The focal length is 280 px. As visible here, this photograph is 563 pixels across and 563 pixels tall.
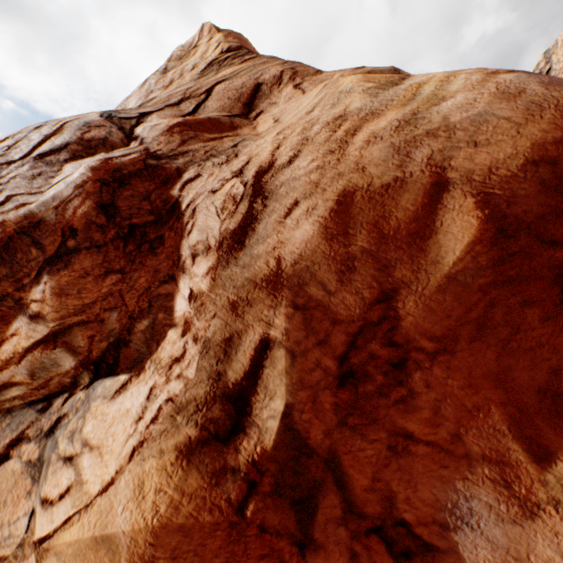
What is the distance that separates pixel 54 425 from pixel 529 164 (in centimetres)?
902

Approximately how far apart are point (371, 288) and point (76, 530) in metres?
5.32

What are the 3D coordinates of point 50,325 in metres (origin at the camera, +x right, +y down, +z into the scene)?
(-5.43, 1.02, 6.62)

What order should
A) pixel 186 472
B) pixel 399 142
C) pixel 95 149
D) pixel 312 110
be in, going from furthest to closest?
pixel 95 149 > pixel 312 110 > pixel 399 142 > pixel 186 472

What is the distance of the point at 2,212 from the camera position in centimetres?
729

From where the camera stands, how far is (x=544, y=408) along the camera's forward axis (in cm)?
365

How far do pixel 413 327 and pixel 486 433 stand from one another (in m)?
1.59

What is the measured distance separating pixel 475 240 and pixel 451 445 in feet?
9.05

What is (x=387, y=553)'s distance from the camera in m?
3.64

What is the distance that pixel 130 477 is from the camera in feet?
13.4

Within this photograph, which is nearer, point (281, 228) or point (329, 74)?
point (281, 228)

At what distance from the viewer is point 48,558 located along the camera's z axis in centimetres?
389

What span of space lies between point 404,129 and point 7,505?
9433mm

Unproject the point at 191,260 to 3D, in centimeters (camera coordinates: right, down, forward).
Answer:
(-182, -42, 567)

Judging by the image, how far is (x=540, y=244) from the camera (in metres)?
3.56

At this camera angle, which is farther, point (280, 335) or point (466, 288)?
point (280, 335)

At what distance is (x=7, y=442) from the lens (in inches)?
228

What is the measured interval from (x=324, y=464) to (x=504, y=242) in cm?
389

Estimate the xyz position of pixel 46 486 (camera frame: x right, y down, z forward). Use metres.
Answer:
(-3.84, 3.34, 4.59)

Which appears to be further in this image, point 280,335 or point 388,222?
point 280,335

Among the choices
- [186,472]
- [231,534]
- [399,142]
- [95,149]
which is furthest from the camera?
[95,149]

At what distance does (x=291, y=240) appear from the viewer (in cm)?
468

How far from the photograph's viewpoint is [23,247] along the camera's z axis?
7.11m
